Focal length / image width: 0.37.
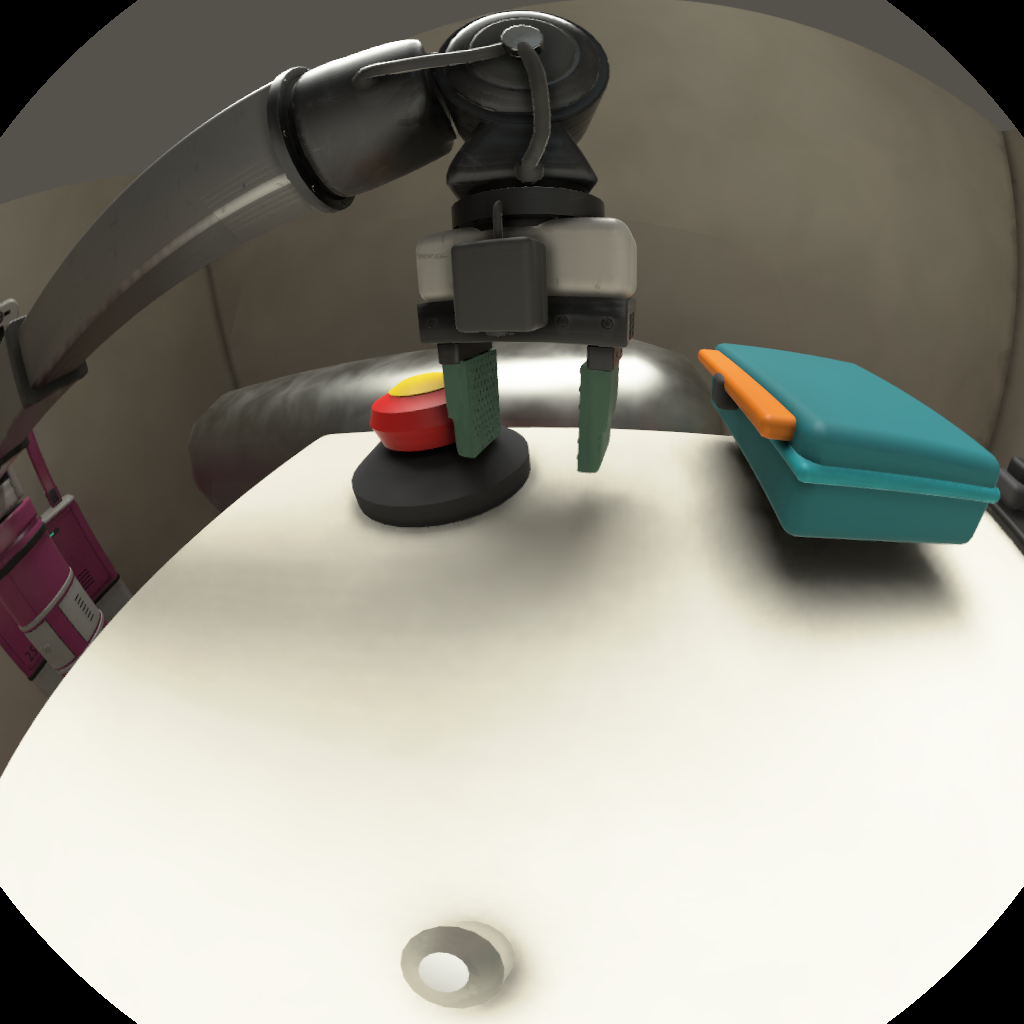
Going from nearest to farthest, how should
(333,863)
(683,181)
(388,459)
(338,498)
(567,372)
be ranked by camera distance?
(333,863) < (388,459) < (338,498) < (567,372) < (683,181)

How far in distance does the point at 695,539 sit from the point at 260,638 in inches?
8.37

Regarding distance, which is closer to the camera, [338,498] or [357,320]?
[338,498]

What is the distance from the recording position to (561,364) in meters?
0.350

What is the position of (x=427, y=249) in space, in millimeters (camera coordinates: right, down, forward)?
(-37, -115, 138)

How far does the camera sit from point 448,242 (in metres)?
0.133

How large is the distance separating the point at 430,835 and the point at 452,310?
0.635 feet

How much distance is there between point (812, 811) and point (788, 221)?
124.2 centimetres

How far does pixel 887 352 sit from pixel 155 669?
1.584m

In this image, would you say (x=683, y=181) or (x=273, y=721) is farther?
(x=683, y=181)

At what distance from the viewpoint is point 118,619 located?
152 mm

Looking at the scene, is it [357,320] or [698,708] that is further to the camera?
[357,320]

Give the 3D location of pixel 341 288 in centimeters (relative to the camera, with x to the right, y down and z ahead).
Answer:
(-59.2, -77.6, 108.0)

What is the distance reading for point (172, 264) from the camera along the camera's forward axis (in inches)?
4.86

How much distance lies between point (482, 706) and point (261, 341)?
1.753 m

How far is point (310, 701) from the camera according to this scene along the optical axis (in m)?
0.117

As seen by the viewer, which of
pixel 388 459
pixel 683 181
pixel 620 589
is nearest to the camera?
pixel 620 589

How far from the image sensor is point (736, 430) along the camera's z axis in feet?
0.617

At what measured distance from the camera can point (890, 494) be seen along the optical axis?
0.318 ft

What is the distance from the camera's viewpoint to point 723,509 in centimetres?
18.9

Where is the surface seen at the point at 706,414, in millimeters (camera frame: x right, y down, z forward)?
(185, -93, 323)

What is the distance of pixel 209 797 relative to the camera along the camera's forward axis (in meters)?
0.078

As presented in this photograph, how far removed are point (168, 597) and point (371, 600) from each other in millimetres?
156
